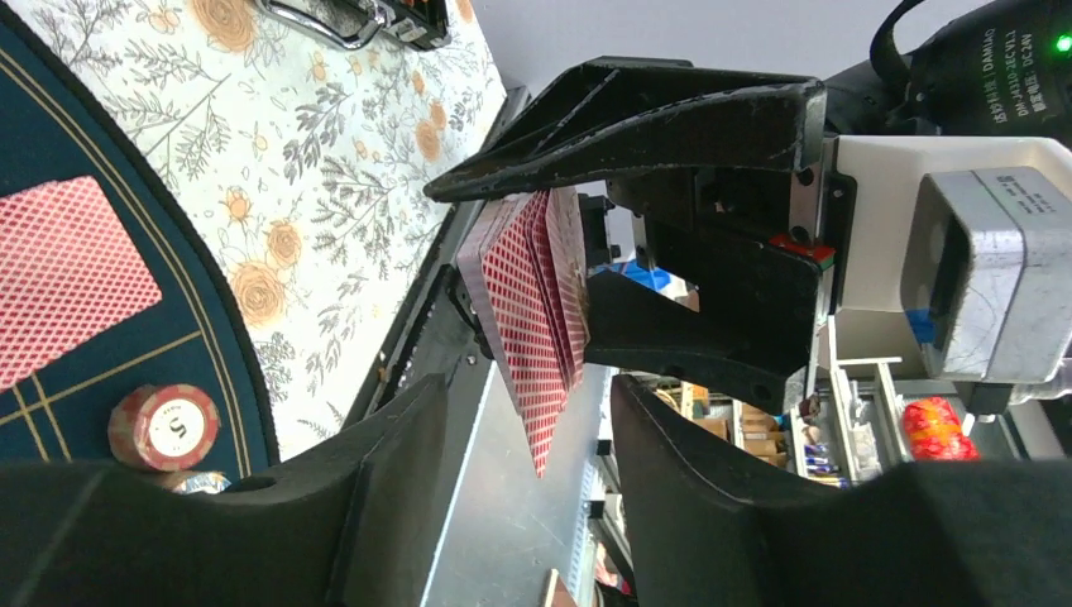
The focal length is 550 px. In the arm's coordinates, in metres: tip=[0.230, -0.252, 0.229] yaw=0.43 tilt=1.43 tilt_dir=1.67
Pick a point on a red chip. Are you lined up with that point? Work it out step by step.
Red chip: at (166, 417)
Spot straight below the gripper: (73, 419)
Error right in the image ≈ 0.028 m
Error up in the image ≈ 0.004 m
Image right, in the arm's axes = (cos(yaw), sin(yaw)) = (cos(0.43), sin(0.43)) = (0.909, 0.417)
Image up, in the arm's axes = (-sin(yaw), cos(yaw)) = (-0.417, 0.909)
Move = error right × image right + error up × image up = 0.028 × (0.909, 0.417) + 0.004 × (-0.417, 0.909) = (0.024, 0.015) m
Goal = tip + move = (0.230, -0.252) + (0.024, 0.015) = (0.254, -0.237) m
Length of the move = √(0.024² + 0.015²) = 0.028 m
Lined up (within 0.02 m)? 0.028 ≥ 0.02, so no
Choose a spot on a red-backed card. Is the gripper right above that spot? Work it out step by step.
Red-backed card: at (76, 278)
Spot straight below the gripper: (73, 419)
Error right in the image ≈ -0.016 m
Error up in the image ≈ 0.059 m
Image right, in the arm's axes = (cos(yaw), sin(yaw)) = (cos(0.43), sin(0.43)) = (0.909, 0.417)
Image up, in the arm's axes = (-sin(yaw), cos(yaw)) = (-0.417, 0.909)
Move = error right × image right + error up × image up = -0.016 × (0.909, 0.417) + 0.059 × (-0.417, 0.909) = (-0.039, 0.047) m
Goal = tip + move = (0.230, -0.252) + (-0.039, 0.047) = (0.191, -0.205) m
Length of the move = √((-0.039)² + 0.047²) = 0.061 m
Lined up (within 0.02 m)? 0.061 ≥ 0.02, so no
